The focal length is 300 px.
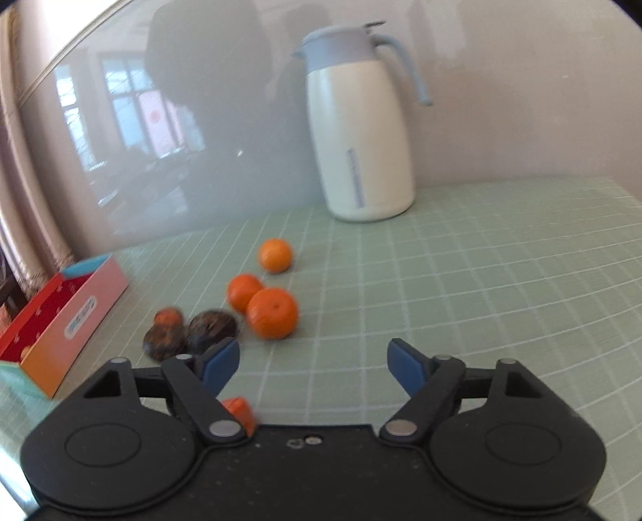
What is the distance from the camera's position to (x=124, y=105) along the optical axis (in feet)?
1.479

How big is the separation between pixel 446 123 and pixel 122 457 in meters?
0.528

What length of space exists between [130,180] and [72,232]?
1.033 ft

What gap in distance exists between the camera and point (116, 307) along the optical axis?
36.4cm

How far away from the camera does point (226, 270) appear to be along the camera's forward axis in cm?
37.8

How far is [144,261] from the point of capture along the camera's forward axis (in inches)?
18.67

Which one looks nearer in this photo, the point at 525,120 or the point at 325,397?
the point at 325,397

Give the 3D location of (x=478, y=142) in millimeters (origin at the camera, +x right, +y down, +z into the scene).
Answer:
(276, -220, 416)

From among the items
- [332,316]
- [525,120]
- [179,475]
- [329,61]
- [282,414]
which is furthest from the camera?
[525,120]

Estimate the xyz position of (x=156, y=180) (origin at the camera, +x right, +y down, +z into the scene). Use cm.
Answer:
(-32.7, -18.9, 53.7)

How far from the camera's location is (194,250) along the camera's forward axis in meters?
0.457

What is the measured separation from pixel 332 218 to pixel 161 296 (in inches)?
10.45

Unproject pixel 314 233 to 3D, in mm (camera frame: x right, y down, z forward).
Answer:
(0, -53, 406)

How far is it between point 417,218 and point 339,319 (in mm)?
200

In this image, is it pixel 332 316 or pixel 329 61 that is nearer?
pixel 332 316

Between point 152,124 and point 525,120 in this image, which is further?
point 152,124

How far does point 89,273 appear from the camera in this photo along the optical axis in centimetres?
40.8

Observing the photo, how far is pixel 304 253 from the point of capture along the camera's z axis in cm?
36.5

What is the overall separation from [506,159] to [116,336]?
0.655 metres

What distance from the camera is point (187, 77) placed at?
0.420 metres

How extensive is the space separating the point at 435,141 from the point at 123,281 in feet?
1.806

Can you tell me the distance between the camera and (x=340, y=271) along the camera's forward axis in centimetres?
31.5

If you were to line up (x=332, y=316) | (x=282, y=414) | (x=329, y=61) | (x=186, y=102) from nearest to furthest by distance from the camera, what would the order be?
(x=282, y=414)
(x=332, y=316)
(x=329, y=61)
(x=186, y=102)
